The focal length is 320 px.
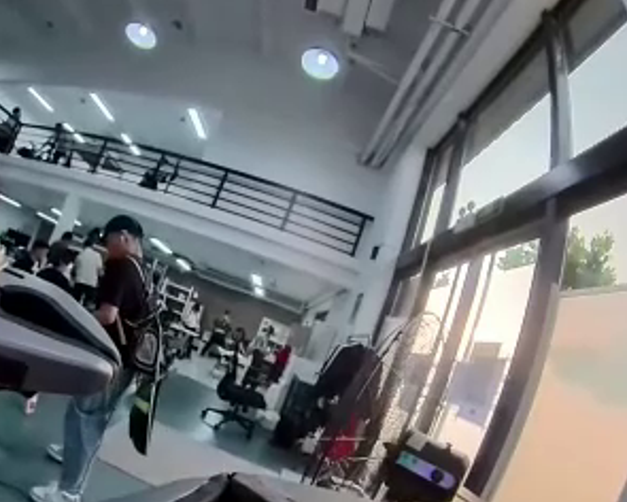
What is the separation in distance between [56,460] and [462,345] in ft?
9.706

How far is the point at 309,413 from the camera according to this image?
10.237 feet

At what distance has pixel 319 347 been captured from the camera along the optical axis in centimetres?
461.5

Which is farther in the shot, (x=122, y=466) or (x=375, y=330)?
(x=375, y=330)

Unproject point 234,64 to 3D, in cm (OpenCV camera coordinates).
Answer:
(-114.3, -308.8, 499.9)

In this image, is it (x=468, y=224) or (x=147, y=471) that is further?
(x=468, y=224)

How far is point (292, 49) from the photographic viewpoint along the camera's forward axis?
4.766m

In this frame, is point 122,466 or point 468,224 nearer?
point 122,466

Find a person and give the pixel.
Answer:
(120, 288)

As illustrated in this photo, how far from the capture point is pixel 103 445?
1670 mm

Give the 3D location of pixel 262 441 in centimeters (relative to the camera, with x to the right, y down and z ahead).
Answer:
(-50.7, 213.2, 317.9)

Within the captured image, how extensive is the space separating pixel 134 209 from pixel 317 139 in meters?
3.281

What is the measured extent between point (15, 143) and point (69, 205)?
2.046 m

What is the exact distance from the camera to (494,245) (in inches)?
99.23

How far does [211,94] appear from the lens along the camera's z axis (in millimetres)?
5042

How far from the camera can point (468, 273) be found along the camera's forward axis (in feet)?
8.985

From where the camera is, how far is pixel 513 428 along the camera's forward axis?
4.944 ft

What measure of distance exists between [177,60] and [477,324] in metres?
5.589
